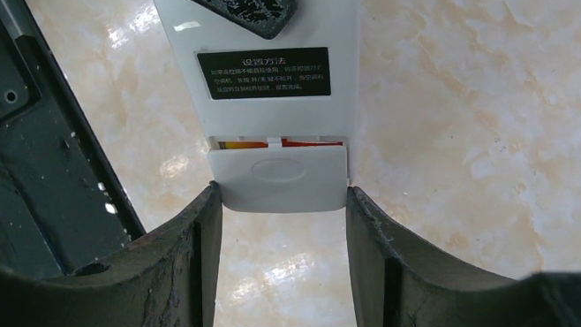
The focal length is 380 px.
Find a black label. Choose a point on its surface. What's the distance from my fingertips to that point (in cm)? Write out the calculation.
Where the fingertips would meet: at (286, 194), depth ≈ 14.9 cm
Black label: at (279, 72), depth ≈ 10.8 cm
Forward = object depth − fingertip depth = 10.8 − 14.9 = -4.1 cm
Right of the fingertips ≈ -0.1 cm
Down from the fingertips ≈ -4.0 cm
Distance = √(forward² + right² + down²) = √((-4.1)² + (-0.1)² + (-4.0)²) = 5.7 cm
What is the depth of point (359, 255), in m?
0.11
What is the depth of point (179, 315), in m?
0.08
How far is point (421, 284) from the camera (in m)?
0.06
